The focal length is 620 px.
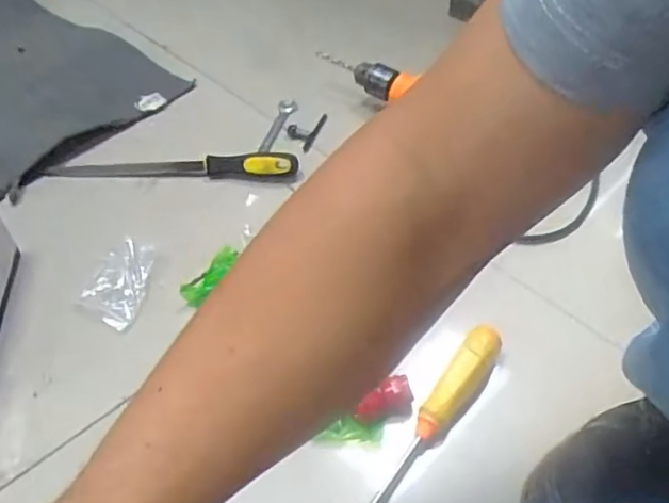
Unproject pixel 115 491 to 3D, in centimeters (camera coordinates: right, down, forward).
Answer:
(-8.6, 9.5, 24.4)

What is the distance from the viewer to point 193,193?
28.76 inches

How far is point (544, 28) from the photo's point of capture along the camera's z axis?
0.18 metres

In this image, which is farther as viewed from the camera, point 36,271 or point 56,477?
point 36,271

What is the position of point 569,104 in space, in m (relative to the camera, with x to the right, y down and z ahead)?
(0.072, -0.045, 0.189)

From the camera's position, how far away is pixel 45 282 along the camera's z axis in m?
0.63

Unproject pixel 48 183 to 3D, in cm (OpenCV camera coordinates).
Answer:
(-33.4, -7.9, 72.3)

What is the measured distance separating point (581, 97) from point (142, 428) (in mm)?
204

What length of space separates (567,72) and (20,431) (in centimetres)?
51.5

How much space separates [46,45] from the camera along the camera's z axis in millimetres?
900

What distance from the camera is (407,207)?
0.23 meters

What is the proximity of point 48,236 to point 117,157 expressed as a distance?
129 millimetres

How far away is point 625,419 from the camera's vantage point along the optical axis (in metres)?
0.46

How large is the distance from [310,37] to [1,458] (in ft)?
3.56

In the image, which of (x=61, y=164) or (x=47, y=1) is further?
(x=47, y=1)

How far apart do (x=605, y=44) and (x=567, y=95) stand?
0.02 metres

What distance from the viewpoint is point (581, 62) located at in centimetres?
18.0

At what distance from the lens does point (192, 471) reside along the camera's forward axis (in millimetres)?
248

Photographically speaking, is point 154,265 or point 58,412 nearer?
point 58,412

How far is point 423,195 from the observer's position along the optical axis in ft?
0.75

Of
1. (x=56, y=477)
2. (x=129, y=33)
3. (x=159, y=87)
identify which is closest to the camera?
(x=56, y=477)

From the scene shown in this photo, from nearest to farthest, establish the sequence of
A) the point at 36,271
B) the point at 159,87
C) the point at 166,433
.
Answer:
the point at 166,433 → the point at 36,271 → the point at 159,87

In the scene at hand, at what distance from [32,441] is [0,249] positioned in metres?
0.20
